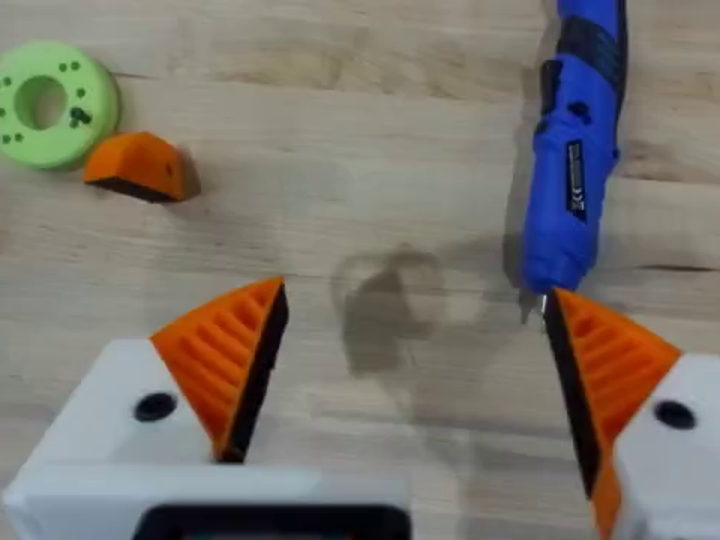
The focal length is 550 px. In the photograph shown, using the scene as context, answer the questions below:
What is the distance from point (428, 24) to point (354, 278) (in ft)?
0.608

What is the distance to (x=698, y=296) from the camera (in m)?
0.357

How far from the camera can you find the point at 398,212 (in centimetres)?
38.1

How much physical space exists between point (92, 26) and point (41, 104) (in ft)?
0.220

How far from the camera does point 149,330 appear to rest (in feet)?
1.320

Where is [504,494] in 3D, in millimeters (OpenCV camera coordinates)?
(99, 153, 371)

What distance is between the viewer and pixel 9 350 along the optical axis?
41.2cm

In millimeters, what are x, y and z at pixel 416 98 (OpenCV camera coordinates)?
(40, -120, 380)

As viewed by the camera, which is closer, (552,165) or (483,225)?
(552,165)

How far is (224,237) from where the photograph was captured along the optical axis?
0.395m

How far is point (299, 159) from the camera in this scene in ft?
1.278

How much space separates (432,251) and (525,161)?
89 mm

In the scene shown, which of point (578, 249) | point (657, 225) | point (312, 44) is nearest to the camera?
point (578, 249)

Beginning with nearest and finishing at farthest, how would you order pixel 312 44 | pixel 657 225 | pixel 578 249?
pixel 578 249 → pixel 657 225 → pixel 312 44

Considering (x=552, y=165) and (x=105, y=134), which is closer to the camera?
(x=552, y=165)

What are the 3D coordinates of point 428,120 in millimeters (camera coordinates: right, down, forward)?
(48, -104, 379)

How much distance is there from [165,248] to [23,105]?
140 mm

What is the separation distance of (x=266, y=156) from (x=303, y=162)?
2.7 cm

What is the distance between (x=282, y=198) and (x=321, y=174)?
0.032 meters

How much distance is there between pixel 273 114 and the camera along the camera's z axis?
1.285 ft

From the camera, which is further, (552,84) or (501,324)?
(501,324)

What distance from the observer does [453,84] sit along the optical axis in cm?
37.7

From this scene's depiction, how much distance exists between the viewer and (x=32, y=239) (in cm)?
41.0
